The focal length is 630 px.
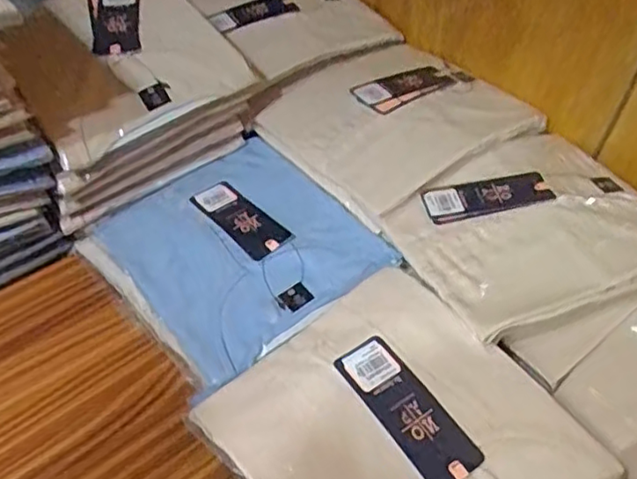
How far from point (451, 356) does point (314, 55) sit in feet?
1.407

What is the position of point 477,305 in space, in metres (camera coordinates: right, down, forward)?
(0.130, 0.054, 0.518)

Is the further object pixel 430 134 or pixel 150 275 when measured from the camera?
pixel 430 134

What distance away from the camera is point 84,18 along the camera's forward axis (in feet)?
2.197

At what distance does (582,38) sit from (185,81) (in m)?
0.397

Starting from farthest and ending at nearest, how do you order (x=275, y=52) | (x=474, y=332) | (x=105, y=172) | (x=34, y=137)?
1. (x=275, y=52)
2. (x=105, y=172)
3. (x=34, y=137)
4. (x=474, y=332)

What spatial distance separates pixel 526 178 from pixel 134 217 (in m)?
0.394

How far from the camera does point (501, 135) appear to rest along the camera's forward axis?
25.66 inches

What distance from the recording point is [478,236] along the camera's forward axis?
0.570m

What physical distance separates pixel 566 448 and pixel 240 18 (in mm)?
592

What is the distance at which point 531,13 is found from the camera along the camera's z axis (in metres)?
0.664

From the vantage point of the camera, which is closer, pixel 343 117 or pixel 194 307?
pixel 194 307

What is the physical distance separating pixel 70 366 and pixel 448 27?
579 mm

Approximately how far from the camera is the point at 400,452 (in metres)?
0.441

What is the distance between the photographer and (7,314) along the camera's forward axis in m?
0.616

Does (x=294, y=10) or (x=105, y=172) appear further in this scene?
(x=294, y=10)

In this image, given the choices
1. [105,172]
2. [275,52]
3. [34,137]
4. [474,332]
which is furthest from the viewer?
[275,52]

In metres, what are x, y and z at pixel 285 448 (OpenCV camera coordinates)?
(-0.023, 0.146, 0.443)

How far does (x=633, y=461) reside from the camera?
18.56 inches

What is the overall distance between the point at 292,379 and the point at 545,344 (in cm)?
21.3

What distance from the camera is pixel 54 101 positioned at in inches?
22.86

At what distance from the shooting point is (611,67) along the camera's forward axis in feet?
2.026

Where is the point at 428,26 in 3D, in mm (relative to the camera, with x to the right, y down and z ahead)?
(142, -273, 814)
